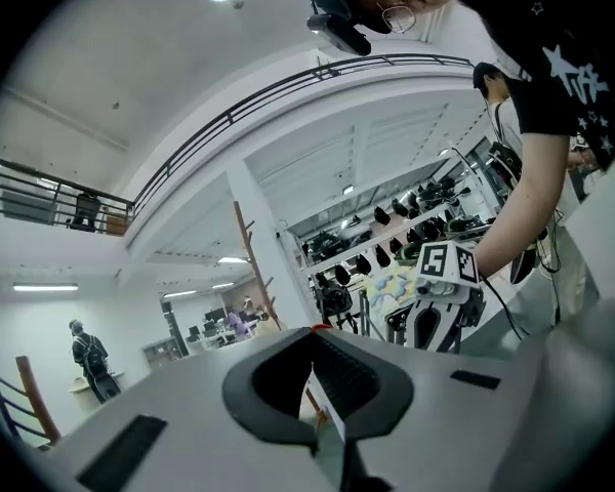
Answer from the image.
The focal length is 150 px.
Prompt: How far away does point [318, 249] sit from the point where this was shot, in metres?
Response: Roughly 1.331 metres.

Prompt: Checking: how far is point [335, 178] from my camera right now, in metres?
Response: I'd say 3.030 metres.

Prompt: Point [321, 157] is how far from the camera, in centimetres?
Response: About 225.0 centimetres from the camera.

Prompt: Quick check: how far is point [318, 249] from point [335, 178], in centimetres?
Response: Best guess: 226.8 centimetres.

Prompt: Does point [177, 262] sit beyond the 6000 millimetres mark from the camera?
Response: no

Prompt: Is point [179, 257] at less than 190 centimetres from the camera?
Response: no

